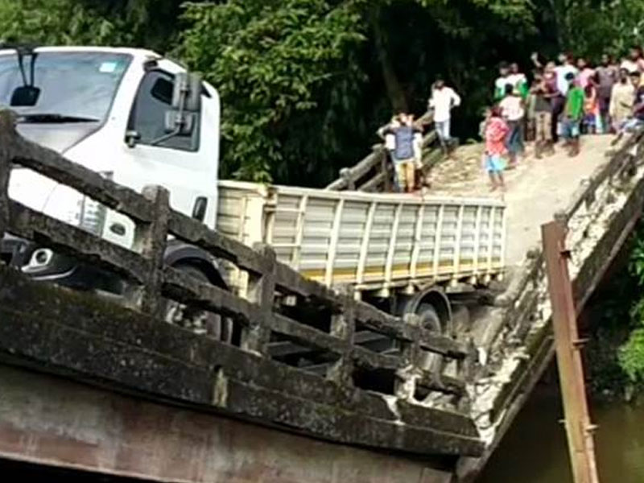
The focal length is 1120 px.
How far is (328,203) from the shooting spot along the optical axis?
30.8 feet

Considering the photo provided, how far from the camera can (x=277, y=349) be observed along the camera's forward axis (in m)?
8.53

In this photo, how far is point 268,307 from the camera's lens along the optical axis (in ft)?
23.4

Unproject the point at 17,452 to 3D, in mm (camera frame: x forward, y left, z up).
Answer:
(5552, 1508, -1046)

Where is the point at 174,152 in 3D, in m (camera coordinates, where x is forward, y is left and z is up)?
(7.51, 0.99, 0.60)

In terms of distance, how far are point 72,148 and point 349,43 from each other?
44.1 feet

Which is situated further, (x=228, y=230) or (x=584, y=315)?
(x=584, y=315)

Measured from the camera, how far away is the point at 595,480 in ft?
27.5

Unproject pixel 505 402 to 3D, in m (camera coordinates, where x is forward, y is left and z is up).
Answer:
(10.51, -1.72, -1.52)

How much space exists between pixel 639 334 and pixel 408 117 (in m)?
5.09

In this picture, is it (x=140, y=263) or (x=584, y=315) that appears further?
(x=584, y=315)

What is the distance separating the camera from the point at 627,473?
521 inches

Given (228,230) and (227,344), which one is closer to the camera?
(227,344)

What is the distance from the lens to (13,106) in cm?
732

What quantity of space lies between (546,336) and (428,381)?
323cm

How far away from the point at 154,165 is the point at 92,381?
1.91 m

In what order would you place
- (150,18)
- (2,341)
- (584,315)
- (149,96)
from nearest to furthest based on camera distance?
1. (2,341)
2. (149,96)
3. (584,315)
4. (150,18)

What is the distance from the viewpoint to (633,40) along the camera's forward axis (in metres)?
25.6

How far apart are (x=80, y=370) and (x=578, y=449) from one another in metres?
4.31

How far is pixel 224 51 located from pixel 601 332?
26.2ft

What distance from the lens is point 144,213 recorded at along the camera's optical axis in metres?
6.07

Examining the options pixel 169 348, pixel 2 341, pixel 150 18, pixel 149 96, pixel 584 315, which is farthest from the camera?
pixel 150 18

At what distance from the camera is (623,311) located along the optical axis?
18550mm
